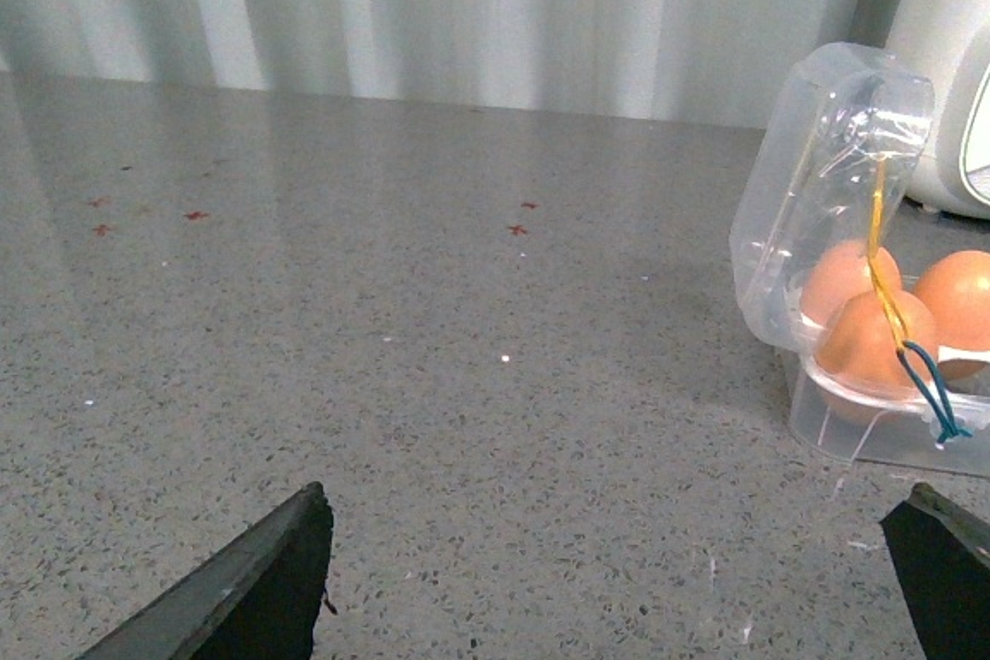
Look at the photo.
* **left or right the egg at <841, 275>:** right
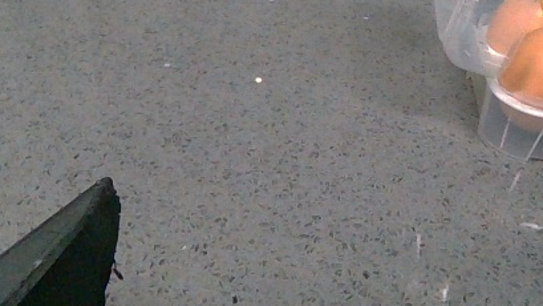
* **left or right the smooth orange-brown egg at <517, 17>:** right
